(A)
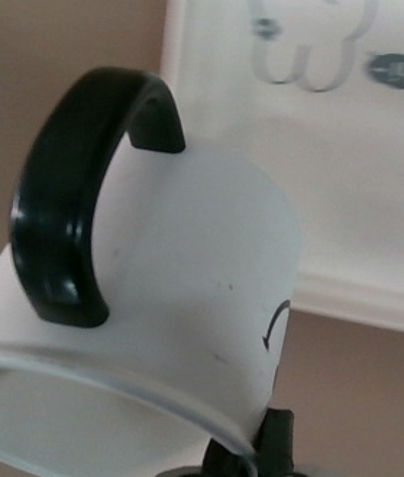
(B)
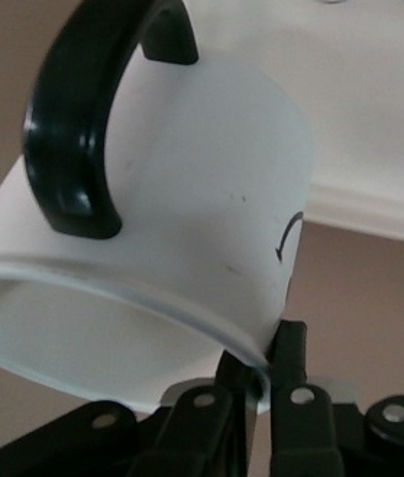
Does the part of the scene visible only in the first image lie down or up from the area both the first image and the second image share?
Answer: Up.
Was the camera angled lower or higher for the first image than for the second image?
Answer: Higher.
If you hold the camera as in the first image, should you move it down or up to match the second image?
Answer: Down.
